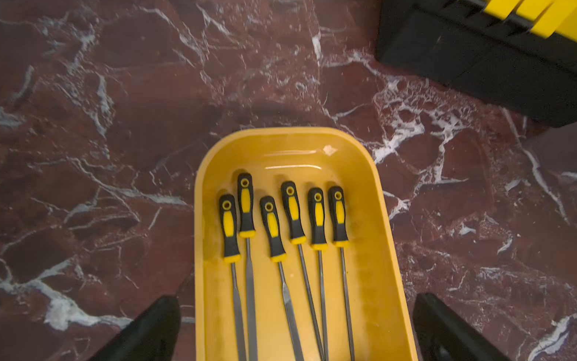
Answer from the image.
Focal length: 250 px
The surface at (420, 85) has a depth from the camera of 0.357m.
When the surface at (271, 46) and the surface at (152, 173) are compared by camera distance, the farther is the surface at (271, 46).
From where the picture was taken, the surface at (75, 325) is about 0.220m away.
